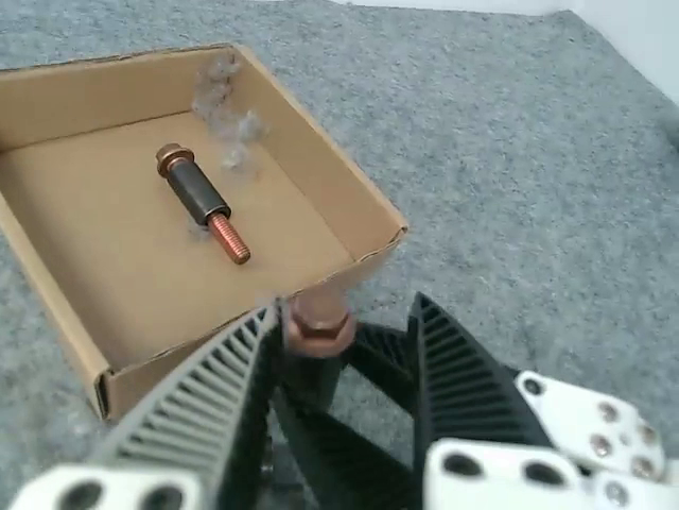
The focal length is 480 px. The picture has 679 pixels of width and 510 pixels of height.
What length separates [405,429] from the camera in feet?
0.693

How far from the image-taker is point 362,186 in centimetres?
25.2

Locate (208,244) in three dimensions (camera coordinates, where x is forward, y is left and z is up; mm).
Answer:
(246, 67, 7)

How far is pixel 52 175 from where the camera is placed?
0.245 meters

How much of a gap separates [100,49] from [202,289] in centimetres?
20.3

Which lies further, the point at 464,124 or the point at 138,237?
the point at 464,124

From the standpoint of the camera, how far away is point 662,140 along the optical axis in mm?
467

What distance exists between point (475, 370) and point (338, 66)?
0.333m

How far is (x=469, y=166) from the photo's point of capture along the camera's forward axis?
1.147 feet

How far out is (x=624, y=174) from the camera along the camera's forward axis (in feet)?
1.330

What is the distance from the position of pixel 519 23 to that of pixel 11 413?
60.0cm

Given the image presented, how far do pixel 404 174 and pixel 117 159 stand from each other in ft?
0.575

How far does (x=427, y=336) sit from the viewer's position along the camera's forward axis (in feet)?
0.376

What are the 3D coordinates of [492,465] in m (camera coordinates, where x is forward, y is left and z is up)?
(0.075, -0.024, -0.032)

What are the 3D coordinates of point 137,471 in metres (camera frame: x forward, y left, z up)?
(0.074, 0.031, -0.033)

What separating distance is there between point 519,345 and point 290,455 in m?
0.138

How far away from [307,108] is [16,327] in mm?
222

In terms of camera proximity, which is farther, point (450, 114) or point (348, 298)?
point (450, 114)

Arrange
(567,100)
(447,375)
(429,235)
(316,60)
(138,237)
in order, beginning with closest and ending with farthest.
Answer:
(447,375)
(138,237)
(429,235)
(316,60)
(567,100)

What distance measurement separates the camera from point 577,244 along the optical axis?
0.328m

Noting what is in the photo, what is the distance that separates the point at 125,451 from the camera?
80 millimetres

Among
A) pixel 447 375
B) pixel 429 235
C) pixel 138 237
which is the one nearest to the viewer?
pixel 447 375

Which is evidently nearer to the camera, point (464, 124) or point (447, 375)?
point (447, 375)
